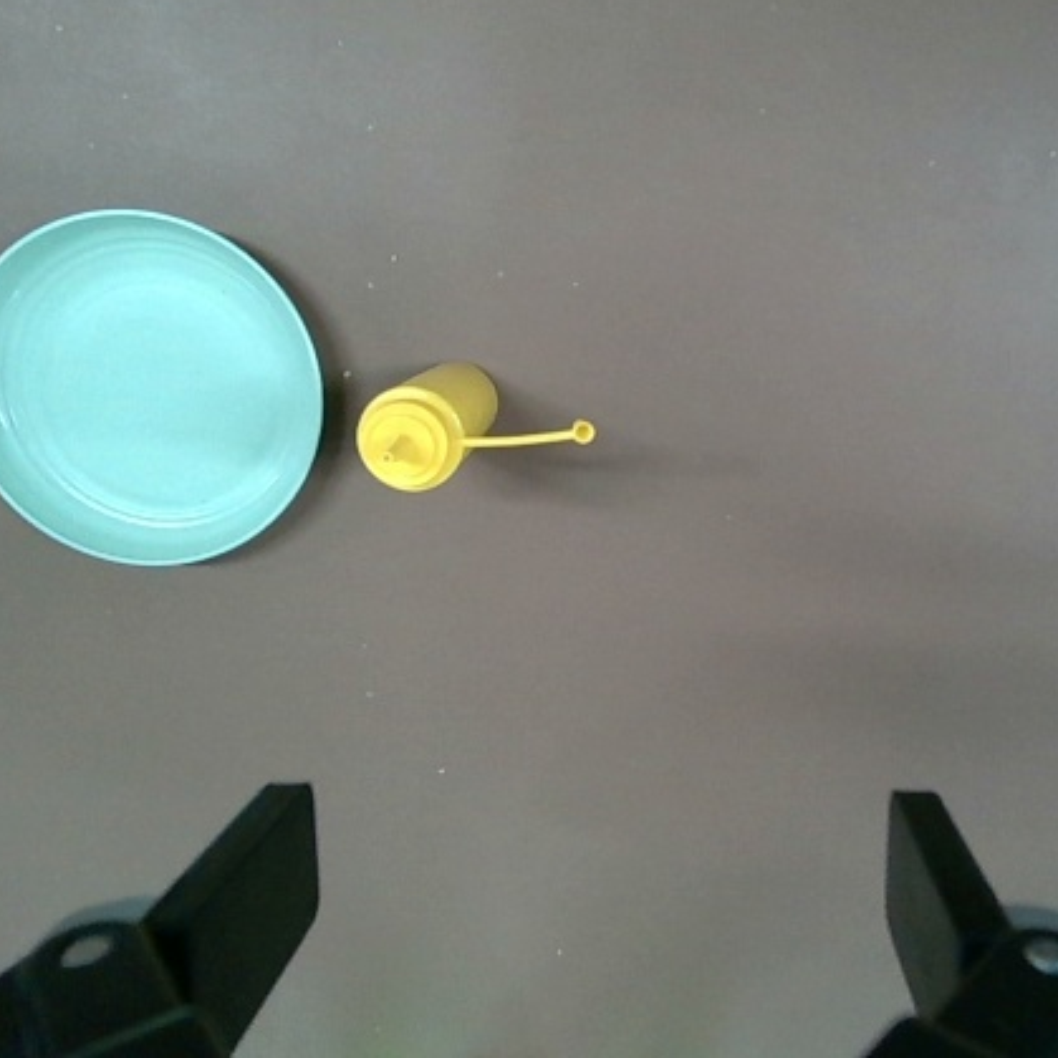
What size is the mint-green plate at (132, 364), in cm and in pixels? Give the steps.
Physical size ≈ 19.8 cm
Edges: (3, 253), (271, 521)
Size in the image = √((271 − 3)² + (521 − 253)²) = 379 px
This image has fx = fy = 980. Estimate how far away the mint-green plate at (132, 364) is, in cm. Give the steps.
Distance = focal length × physical size ÷ size in the image = 980 × 19.8 ÷ 379 = 51.2 cm
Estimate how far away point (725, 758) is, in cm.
62.6
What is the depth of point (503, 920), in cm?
64.0
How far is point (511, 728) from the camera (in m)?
0.613
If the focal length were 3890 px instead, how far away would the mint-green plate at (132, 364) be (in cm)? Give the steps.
Distance = focal length × physical size ÷ size in the image = 3890 × 19.8 ÷ 379 = 203.2 cm
